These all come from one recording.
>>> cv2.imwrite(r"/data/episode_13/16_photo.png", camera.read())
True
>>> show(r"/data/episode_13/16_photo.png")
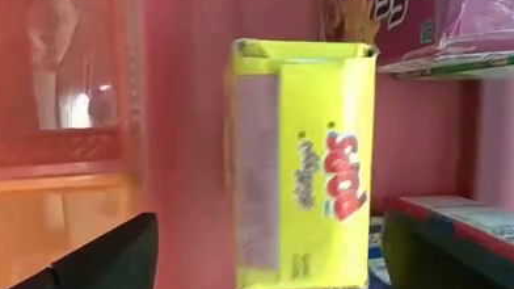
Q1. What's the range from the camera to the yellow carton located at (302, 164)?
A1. 11.8 cm.

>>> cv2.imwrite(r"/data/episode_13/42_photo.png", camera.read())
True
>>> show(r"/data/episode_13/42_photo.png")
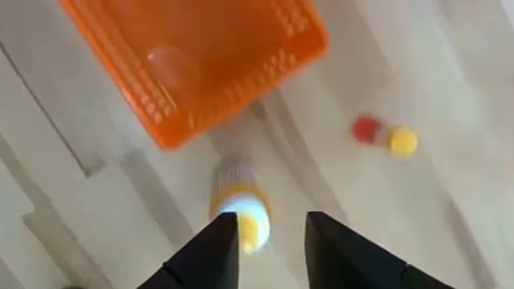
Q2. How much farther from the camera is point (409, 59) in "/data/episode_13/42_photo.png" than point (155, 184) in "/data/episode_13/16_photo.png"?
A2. 6.0 cm.

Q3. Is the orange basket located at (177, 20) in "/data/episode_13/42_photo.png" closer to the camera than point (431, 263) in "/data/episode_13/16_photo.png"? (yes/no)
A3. No.

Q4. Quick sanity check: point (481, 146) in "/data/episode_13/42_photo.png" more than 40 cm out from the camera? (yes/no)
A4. No.

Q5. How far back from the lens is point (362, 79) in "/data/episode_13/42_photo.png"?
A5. 30.0 cm.

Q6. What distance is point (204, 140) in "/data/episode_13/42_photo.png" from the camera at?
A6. 29.8 cm.

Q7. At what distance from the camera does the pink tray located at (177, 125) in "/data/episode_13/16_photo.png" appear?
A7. 23.9 cm.

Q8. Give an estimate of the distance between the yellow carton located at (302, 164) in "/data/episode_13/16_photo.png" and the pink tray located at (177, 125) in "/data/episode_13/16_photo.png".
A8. 13.5 cm.

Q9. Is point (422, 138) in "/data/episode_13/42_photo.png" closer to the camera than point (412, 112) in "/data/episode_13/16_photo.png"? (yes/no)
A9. No.

